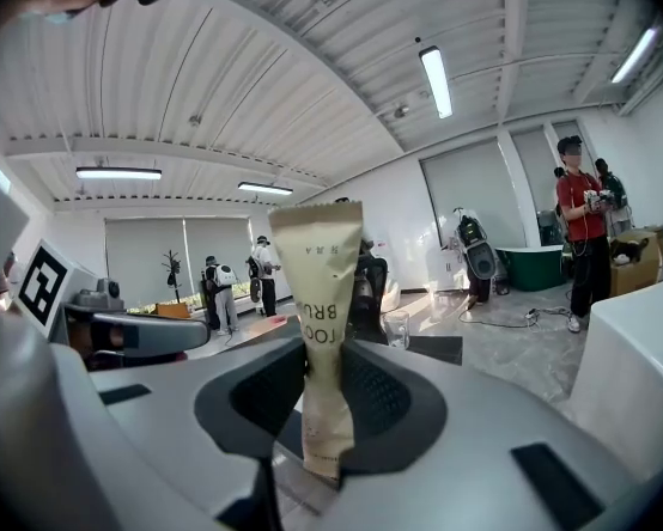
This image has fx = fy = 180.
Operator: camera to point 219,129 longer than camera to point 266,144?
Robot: no
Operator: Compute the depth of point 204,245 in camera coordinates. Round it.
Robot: 3.7 m
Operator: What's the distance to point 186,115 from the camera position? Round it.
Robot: 1.3 m
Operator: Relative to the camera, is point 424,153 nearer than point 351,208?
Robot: no
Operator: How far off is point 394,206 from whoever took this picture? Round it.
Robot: 3.4 m
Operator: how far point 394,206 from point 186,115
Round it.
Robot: 3.6 m
